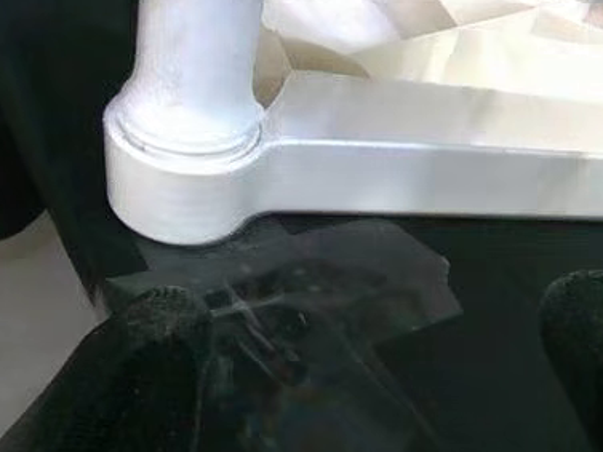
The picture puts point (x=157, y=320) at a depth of 8.8 centimeters.
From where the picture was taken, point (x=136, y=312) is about 9.1 centimeters away.
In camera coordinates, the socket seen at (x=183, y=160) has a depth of 20.4 centimeters.
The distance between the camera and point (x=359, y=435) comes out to 18.0 centimeters.
